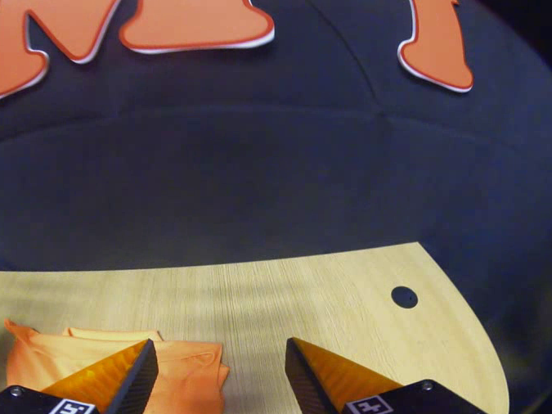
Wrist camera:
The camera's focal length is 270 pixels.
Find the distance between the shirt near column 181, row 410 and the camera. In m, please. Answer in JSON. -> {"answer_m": 0.193}
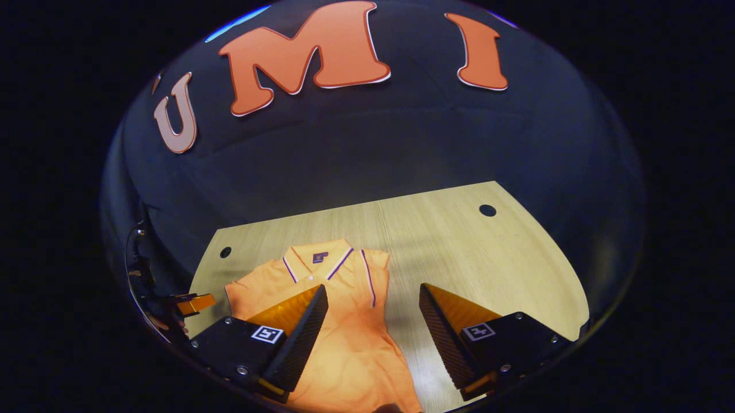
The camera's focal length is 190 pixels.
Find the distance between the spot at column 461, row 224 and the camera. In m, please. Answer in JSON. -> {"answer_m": 0.430}
